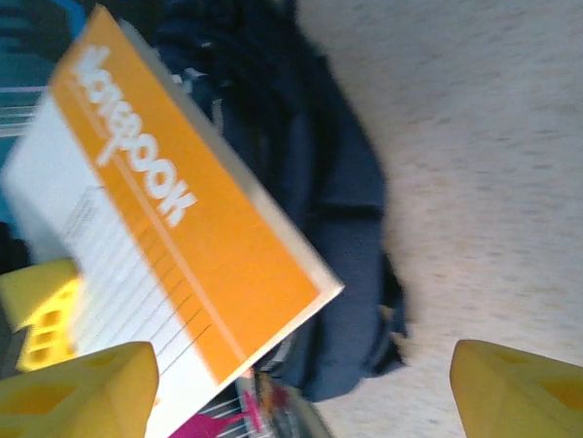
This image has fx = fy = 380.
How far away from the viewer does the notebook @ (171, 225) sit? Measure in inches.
The notebook @ (171, 225) lies at roughly 6.7 in from the camera.
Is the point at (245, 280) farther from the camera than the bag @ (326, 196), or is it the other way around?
Between the point at (245, 280) and the bag @ (326, 196), the object deeper in the scene is the bag @ (326, 196).
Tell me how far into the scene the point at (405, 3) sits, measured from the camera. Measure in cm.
The distance from the camera to the point at (405, 3) is 19.6 cm.
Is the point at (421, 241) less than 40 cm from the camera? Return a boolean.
True
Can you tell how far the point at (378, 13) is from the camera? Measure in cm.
The depth of the point at (378, 13) is 21.4 cm.
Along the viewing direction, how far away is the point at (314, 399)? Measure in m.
The distance from the camera to the point at (314, 399) is 0.267 m.
